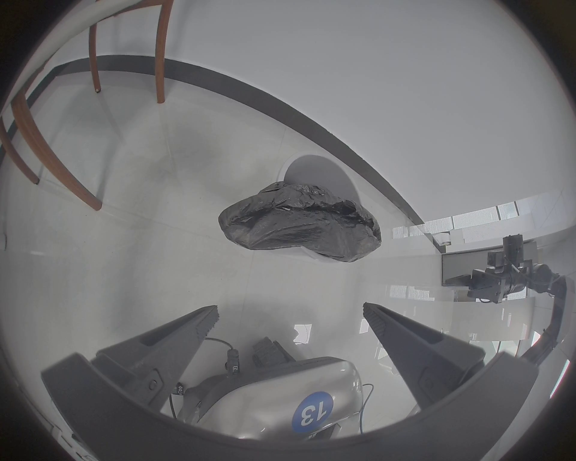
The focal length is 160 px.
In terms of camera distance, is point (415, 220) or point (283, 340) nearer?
point (283, 340)

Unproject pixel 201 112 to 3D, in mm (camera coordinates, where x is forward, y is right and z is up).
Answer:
(414, -304, 414)

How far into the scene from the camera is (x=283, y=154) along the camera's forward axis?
0.559 m

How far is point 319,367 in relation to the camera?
0.246m

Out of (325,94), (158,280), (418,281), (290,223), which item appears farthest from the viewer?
(418,281)

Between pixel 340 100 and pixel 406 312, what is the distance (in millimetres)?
1386

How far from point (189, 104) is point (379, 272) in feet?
3.776

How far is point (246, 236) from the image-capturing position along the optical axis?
0.194 metres

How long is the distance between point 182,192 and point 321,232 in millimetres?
376

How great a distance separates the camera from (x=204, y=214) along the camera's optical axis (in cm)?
39.1

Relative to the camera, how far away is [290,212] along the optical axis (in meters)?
0.227

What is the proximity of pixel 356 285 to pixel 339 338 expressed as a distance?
0.799 ft

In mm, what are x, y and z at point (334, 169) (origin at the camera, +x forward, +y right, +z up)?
(337, 105, 145)

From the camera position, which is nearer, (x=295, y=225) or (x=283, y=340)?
(x=295, y=225)

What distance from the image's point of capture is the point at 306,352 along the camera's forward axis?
0.471m

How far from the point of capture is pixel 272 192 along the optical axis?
8.36 inches

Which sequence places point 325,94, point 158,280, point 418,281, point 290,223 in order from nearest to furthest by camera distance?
1. point 290,223
2. point 158,280
3. point 325,94
4. point 418,281

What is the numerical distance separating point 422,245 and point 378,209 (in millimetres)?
1002

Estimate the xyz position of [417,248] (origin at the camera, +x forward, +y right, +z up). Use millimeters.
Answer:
(1187, 1195, -159)

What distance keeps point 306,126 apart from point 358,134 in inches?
8.94

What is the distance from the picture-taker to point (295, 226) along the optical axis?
226mm

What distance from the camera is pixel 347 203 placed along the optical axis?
0.875 ft
